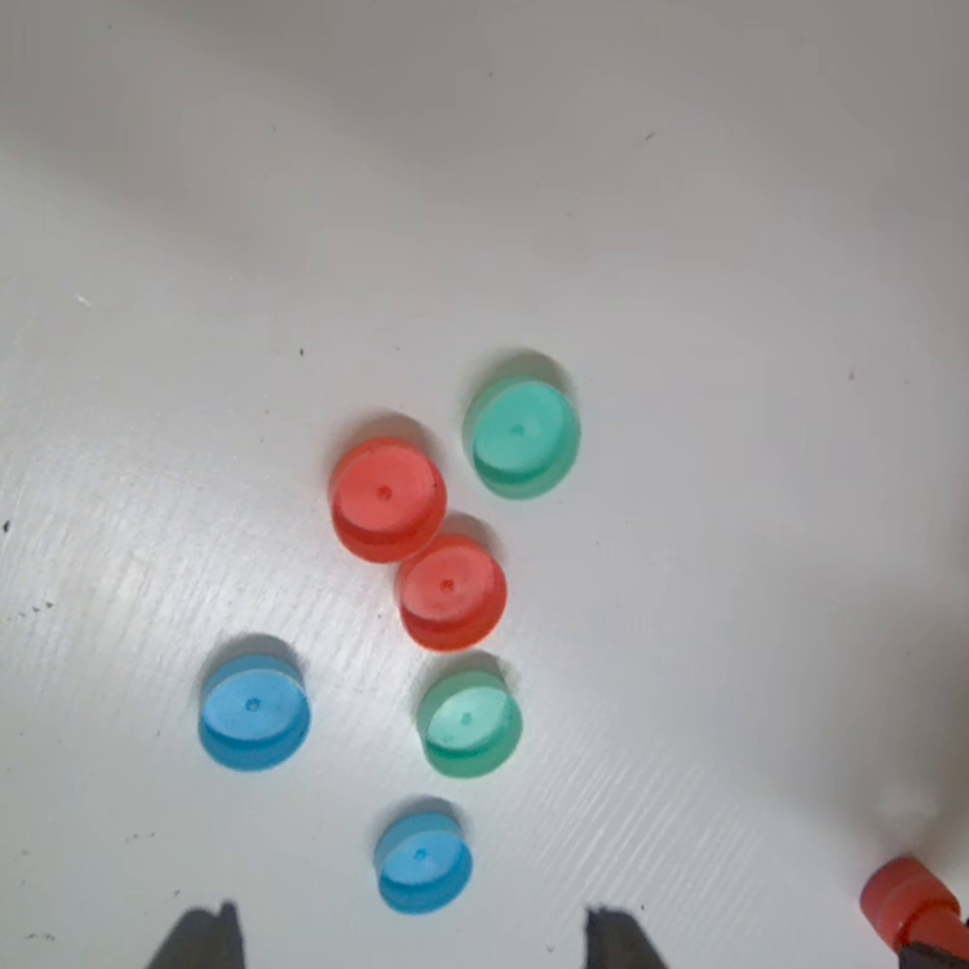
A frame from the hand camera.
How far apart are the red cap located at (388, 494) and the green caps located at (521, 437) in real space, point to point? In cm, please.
3.3 cm.
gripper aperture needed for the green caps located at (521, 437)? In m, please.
0.029 m.
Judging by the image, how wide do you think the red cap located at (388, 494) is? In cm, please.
2.7 cm.
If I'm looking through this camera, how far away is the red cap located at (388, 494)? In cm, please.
19.6 cm.
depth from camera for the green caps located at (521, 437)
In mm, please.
200 mm.
